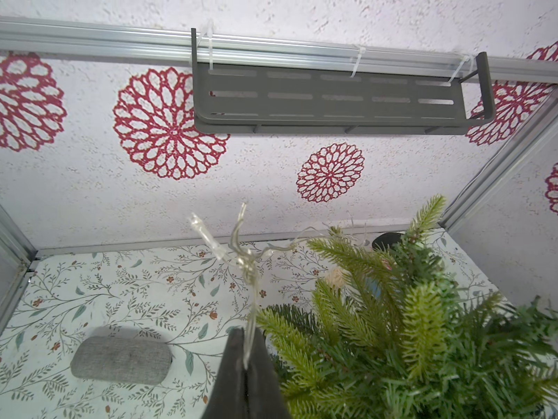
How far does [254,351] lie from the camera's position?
0.251 ft

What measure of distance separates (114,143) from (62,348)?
1.204 feet

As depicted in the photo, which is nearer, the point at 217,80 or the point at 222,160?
the point at 217,80

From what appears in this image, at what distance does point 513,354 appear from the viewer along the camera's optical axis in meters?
0.16

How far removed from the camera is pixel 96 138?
0.40m

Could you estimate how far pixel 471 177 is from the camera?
70.7 centimetres

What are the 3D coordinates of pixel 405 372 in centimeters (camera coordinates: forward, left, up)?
(17.2, -8.4, -10.4)

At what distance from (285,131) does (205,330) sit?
381 mm

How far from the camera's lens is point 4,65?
0.30 meters

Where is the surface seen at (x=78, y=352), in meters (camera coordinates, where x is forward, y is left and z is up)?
(0.359, 0.340, -0.227)

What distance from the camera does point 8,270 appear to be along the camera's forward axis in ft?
1.46

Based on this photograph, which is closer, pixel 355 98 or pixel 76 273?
pixel 355 98

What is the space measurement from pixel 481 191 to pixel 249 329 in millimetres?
843

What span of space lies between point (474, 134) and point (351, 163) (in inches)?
11.73

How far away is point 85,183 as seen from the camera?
450 mm

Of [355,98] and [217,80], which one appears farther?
[355,98]

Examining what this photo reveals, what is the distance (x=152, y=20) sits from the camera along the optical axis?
30.5 centimetres
